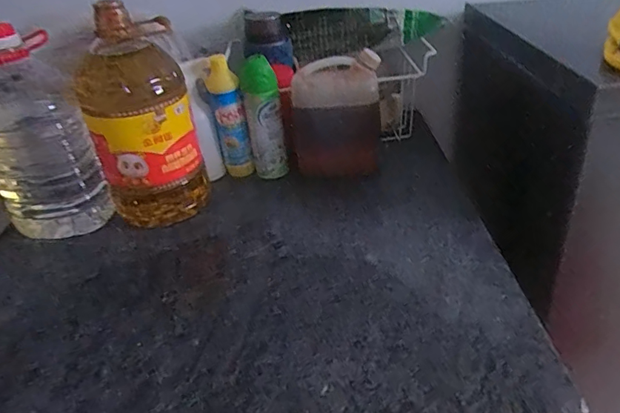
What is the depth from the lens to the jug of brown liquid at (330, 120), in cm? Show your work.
Edges: (335, 56), (335, 176)
True size across the line of sight ~ 22.6 cm
Size in pixels = 176 - 56 = 120 px
Focal length ~ 490 px
Depth = focal length * true size / size in pixels = 490 * 22.6 / 120 = 92.3 cm
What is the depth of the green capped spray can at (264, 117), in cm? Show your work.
Edges: (252, 54), (276, 179)
True size across the line of sight ~ 24.7 cm
Size in pixels = sqrt((276 - 252)**2 + (179 - 54)**2) = 127 px
Depth = focal length * true size / size in pixels = 490 * 24.7 / 127 = 95.3 cm
